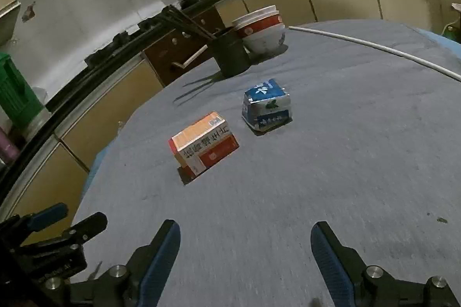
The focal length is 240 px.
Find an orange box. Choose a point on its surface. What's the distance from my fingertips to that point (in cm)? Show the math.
Where the fingertips would meet: pixel (244, 225), depth ≈ 12.9 cm
Orange box: pixel (204, 142), depth ≈ 30.7 cm
Forward = object depth - fingertip depth = 30.7 - 12.9 = 17.8 cm
Right of the fingertips ≈ -5.0 cm
Down from the fingertips ≈ -5.9 cm
Straight-line distance = √(forward² + right² + down²) = √(17.8² + (-5.0)² + (-5.9)²) = 19.4 cm
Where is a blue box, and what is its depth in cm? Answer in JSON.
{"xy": [266, 109], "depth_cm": 31.4}
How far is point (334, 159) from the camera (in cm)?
25.0
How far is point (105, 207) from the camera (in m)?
0.367
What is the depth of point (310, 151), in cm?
27.3
